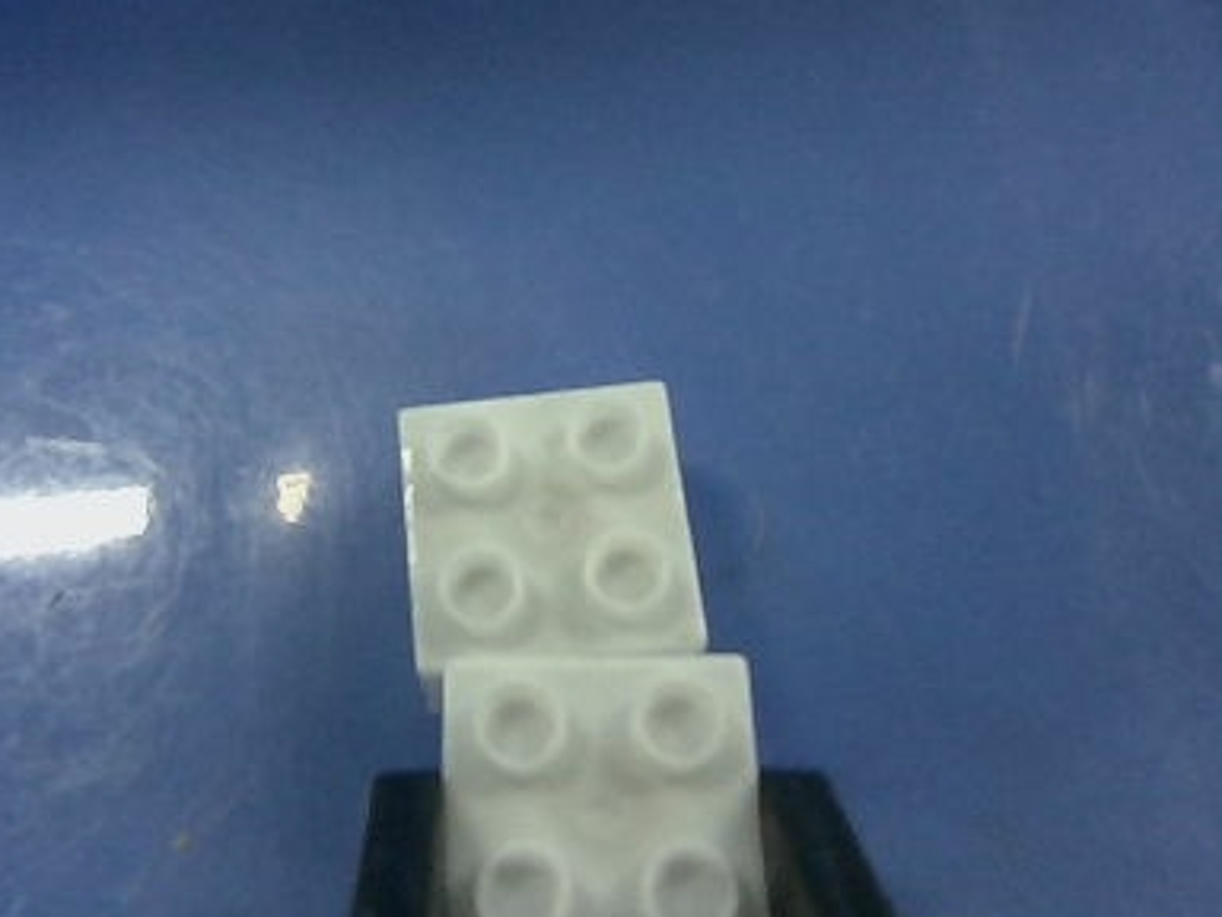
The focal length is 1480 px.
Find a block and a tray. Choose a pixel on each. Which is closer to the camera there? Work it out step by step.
Block: at (599, 778), depth ≈ 15.0 cm
Tray: at (911, 11), depth ≈ 22.3 cm
Comparison: 15.0 < 22.3
Closer: block
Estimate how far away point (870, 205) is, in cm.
20.8
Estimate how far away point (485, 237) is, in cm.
20.8
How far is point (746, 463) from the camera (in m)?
0.19
